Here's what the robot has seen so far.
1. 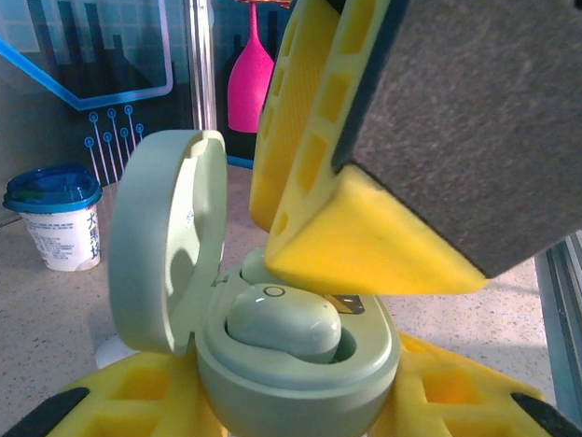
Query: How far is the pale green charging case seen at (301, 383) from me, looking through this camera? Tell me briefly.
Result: Estimated at 0.054 metres.
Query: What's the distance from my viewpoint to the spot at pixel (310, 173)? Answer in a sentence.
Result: The camera is 0.064 metres from the spot at pixel (310, 173).
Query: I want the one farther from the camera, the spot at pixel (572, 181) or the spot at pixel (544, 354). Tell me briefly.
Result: Probably the spot at pixel (544, 354).
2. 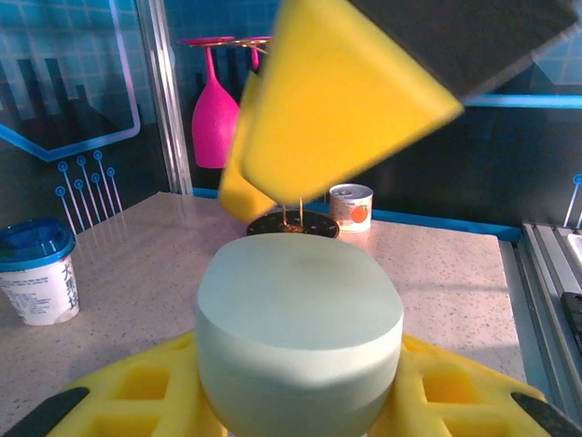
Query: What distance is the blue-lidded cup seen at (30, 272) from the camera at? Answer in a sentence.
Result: I'd say 0.392 metres.
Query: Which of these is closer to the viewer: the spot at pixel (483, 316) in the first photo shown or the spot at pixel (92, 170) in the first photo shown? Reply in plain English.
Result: The spot at pixel (483, 316) in the first photo shown, I think.
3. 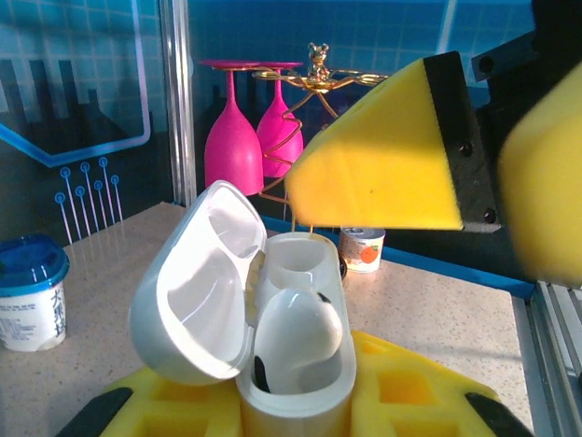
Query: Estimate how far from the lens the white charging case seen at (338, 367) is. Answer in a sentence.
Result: The depth is 0.062 metres.
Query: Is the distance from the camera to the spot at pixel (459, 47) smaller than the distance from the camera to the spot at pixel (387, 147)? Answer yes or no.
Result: No.
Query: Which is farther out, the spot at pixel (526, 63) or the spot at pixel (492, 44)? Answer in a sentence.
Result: The spot at pixel (492, 44) is deeper.
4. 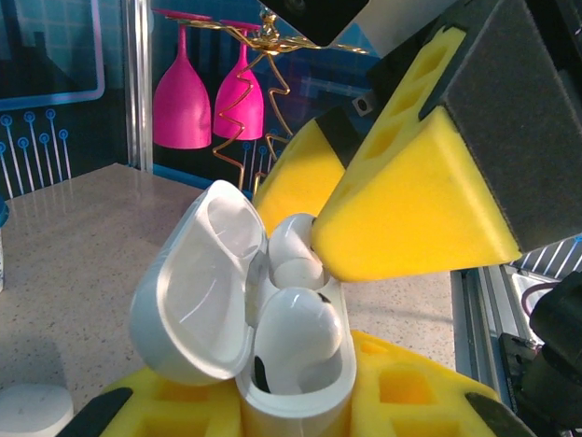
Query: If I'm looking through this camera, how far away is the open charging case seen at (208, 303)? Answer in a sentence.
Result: It's about 0.063 metres away.
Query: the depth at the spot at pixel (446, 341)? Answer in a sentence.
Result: The depth is 0.446 metres.
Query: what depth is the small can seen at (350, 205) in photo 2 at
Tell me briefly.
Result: Somewhere near 0.603 metres.
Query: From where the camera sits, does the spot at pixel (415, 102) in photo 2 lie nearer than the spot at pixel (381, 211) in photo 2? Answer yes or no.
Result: Yes.
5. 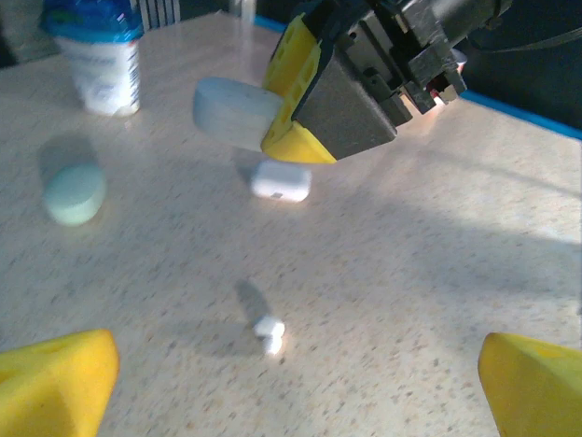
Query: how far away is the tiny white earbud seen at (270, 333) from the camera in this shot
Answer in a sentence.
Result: Its depth is about 0.246 metres.
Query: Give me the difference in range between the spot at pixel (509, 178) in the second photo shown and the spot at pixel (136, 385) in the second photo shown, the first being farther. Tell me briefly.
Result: Roughly 0.542 metres.
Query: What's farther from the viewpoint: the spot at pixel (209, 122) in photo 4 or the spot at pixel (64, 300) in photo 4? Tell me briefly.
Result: Looks like the spot at pixel (209, 122) in photo 4.
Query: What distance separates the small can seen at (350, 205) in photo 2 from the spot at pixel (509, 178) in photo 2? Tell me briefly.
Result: Just about 0.276 metres.
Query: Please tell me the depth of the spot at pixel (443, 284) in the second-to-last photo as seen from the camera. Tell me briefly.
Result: Around 0.560 metres.
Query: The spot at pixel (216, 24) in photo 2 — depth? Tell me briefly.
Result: 0.706 metres from the camera.
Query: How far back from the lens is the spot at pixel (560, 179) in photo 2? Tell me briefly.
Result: Around 0.581 metres.
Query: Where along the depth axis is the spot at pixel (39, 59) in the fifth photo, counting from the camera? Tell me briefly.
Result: Somewhere near 0.506 metres.
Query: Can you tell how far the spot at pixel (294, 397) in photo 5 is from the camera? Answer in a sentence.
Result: The spot at pixel (294, 397) in photo 5 sits about 0.229 metres away.
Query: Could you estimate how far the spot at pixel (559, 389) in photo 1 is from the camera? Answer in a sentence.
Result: It's roughly 0.337 metres from the lens.
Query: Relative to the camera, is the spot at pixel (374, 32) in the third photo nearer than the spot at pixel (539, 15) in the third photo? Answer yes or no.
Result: No.
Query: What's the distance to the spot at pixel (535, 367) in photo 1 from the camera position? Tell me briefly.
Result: Around 0.341 metres.
